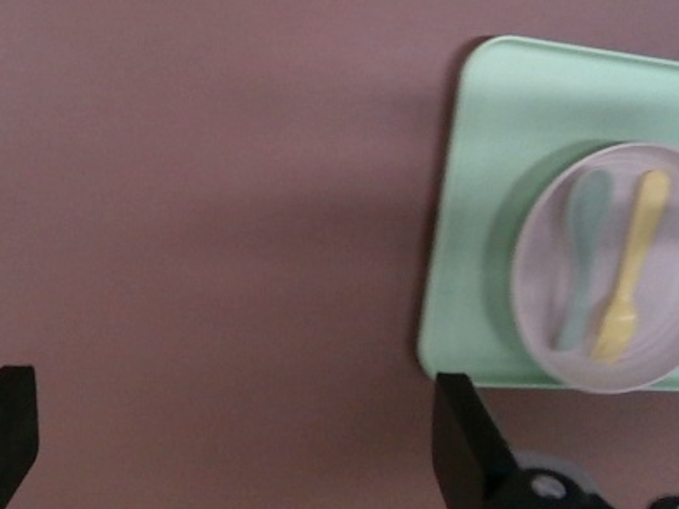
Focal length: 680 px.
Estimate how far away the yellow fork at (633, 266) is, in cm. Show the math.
True size: about 15.4 cm
Endpoints: (607, 361), (660, 170)
Apparent size = sqrt((660 - 607)^2 + (361 - 170)^2) = 198 px
Distance = focal length * true size / apparent size = 680 * 15.4 / 198 = 52.9 cm
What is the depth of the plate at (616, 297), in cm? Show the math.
True size: about 19.5 cm
Endpoints: (596, 390), (651, 145)
Apparent size = sqrt((651 - 596)^2 + (390 - 145)^2) = 251 px
Distance = focal length * true size / apparent size = 680 * 19.5 / 251 = 52.8 cm
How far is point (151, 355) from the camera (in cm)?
46.9
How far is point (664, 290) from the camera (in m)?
0.536
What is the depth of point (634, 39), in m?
0.516
